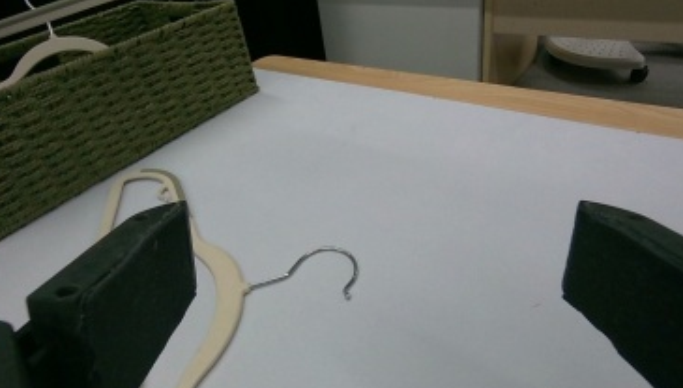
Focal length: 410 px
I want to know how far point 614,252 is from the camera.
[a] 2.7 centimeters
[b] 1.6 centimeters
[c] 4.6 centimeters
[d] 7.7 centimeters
[d]
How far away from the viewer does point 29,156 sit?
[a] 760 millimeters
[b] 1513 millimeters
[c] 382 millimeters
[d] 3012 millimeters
[c]
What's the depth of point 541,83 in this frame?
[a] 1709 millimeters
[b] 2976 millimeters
[a]
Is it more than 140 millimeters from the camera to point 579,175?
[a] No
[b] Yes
[b]
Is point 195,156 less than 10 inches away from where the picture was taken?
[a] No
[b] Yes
[a]
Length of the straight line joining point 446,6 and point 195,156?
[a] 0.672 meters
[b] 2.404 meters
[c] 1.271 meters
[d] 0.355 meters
[c]
